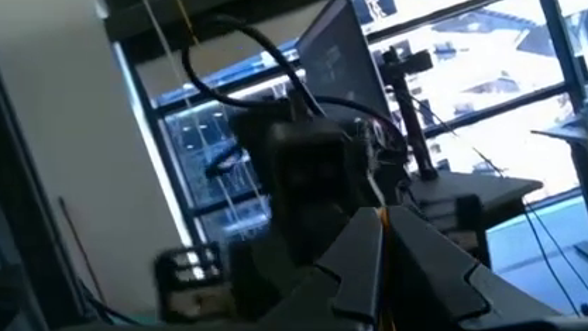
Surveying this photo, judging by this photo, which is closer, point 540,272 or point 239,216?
point 540,272

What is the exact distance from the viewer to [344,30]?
0.940m

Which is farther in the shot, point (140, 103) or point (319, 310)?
point (140, 103)

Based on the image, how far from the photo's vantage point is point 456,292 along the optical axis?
0.063 metres

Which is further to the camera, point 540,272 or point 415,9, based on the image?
point 415,9

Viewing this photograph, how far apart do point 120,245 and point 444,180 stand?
2.921m

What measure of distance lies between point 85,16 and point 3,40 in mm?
601

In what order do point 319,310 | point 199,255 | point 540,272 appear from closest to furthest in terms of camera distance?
point 319,310, point 199,255, point 540,272

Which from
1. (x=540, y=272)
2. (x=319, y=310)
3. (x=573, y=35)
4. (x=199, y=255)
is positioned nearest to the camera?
(x=319, y=310)

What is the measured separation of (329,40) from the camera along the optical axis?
1.044 metres

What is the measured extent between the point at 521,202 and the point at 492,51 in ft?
8.820

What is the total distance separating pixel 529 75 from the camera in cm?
322.0

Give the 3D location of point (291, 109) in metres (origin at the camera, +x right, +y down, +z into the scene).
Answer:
(-0.001, -0.039, 0.314)

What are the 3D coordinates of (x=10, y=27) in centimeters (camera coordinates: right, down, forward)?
(-200.7, -99.1, 341.4)

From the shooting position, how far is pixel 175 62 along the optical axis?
347.3 cm

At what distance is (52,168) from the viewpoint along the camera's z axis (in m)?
3.512

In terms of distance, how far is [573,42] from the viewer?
3155 millimetres

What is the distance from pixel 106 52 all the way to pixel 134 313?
1.931 meters

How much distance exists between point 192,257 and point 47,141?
3677 millimetres

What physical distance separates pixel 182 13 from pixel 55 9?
892 mm

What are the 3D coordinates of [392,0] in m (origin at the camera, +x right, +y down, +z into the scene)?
(0.742, -1.235, 3.290)

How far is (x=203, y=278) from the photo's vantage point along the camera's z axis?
0.251 m

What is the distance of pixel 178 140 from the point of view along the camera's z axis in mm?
3594
